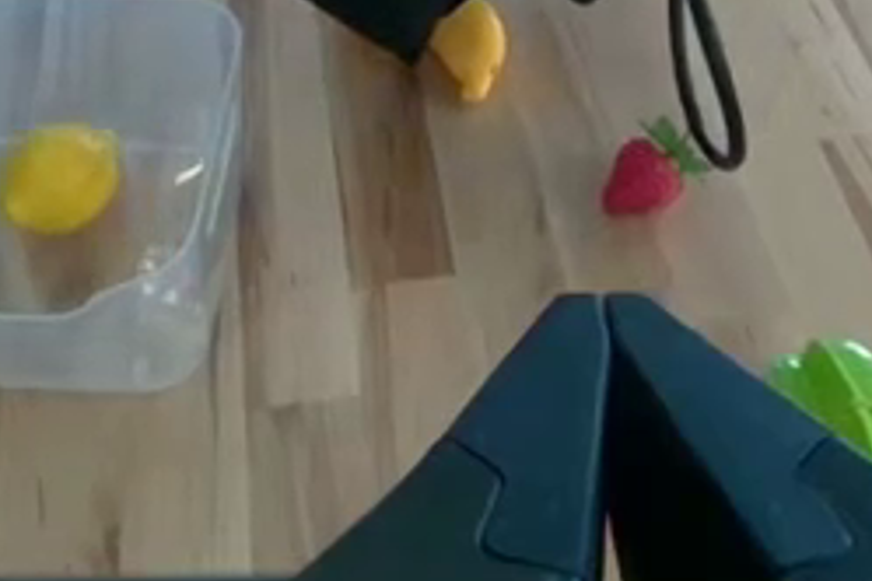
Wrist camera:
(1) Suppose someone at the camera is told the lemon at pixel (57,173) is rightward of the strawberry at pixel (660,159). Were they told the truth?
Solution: No
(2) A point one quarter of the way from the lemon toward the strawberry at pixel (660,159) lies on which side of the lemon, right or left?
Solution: Right
